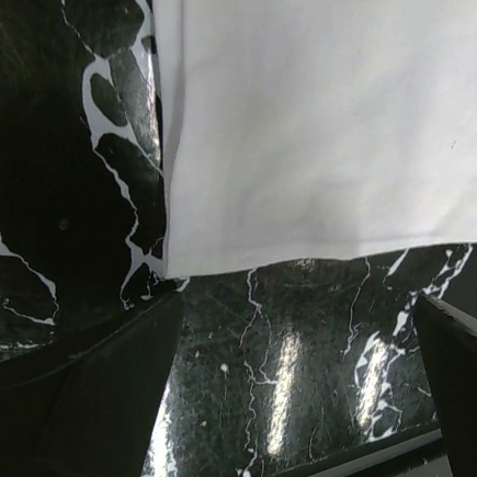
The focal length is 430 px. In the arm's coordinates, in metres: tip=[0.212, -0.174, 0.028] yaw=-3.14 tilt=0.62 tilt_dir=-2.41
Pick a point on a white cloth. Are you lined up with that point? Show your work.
White cloth: at (347, 121)
Going straight down, the gripper lands at: (268, 277)
Error right in the picture ~ 0.032 m
Error up in the picture ~ 0.057 m
Picture right, in the arm's axes = (cos(yaw), sin(yaw)) = (cos(-3.14), sin(-3.14)) = (-1.000, -0.002)
Picture up, in the arm's axes = (-sin(yaw), cos(yaw)) = (0.002, -1.000)
Move = error right * picture right + error up * picture up = 0.032 * (-1.000, -0.002) + 0.057 * (0.002, -1.000) = (-0.032, -0.057) m
Goal = tip + move = (0.212, -0.174) + (-0.032, -0.057) = (0.180, -0.231) m
Distance to move = sqrt((-0.032)**2 + (-0.057)**2) = 0.065 m
Lined up (within 0.02 m)? 0.065 >= 0.02, so no
